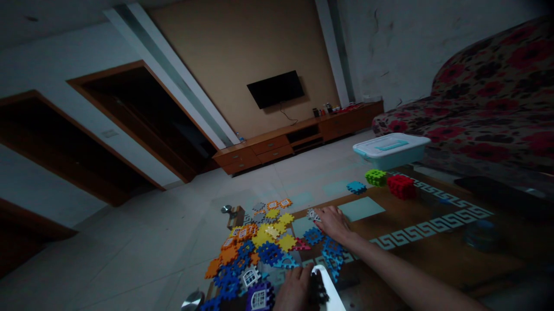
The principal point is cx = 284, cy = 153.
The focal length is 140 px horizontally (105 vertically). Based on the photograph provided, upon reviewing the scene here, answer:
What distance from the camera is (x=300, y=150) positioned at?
2189 millimetres

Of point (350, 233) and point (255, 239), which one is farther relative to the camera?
point (255, 239)

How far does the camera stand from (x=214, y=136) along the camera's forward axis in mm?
2057

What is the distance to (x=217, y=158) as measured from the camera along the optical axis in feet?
5.97

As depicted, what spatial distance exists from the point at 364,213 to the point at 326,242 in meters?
0.17

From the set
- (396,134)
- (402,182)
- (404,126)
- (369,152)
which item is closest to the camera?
(402,182)

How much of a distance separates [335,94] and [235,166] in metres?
2.21

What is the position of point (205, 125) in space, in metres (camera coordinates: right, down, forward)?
(-1.105, -0.514, 1.922)

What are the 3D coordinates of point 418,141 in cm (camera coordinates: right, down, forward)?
(56.2, -6.2, 57.2)

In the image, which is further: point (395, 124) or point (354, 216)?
point (395, 124)

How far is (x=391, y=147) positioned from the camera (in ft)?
1.92

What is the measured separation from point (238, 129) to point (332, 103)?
5.529 feet

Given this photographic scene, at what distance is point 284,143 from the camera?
6.456 feet

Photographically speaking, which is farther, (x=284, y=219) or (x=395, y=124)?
(x=395, y=124)

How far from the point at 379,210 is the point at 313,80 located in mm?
2282

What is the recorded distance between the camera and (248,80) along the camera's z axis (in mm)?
1788

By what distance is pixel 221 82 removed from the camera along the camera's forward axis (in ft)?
5.92

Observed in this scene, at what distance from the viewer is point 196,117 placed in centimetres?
183.6

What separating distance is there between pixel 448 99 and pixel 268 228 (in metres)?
1.82

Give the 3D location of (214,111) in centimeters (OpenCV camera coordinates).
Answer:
(-93.9, -74.1, 184.9)

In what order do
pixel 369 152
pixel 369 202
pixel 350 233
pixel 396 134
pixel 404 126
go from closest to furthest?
pixel 350 233 < pixel 369 202 < pixel 369 152 < pixel 396 134 < pixel 404 126

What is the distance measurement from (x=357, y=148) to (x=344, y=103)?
6.753ft

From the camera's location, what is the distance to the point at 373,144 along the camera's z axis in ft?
2.16
